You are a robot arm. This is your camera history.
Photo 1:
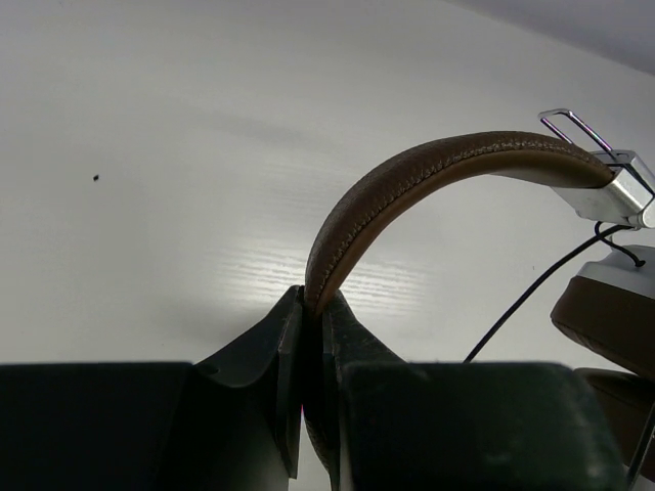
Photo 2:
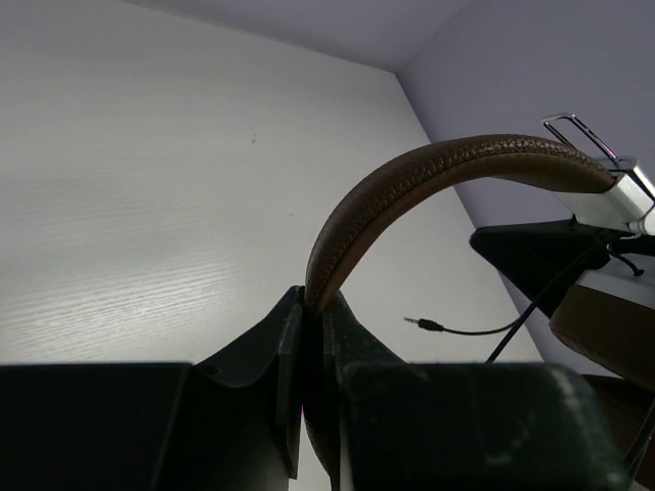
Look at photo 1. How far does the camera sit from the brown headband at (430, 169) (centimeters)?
11.3 cm
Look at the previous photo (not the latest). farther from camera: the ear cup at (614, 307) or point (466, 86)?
point (466, 86)
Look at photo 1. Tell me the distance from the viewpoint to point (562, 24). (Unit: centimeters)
49.2 cm
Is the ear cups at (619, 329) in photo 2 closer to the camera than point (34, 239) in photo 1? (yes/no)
yes
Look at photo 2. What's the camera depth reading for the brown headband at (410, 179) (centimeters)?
11.4 cm
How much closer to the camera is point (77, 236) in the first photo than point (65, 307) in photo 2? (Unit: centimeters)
4.4 cm
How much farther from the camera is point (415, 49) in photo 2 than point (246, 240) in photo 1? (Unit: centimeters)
53.4 cm
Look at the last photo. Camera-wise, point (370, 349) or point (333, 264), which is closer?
point (370, 349)
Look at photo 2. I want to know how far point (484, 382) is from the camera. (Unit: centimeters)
3.3 cm
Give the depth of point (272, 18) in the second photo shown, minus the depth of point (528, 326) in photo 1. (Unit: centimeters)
25.5 cm
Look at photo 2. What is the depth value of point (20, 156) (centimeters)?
32.4 cm
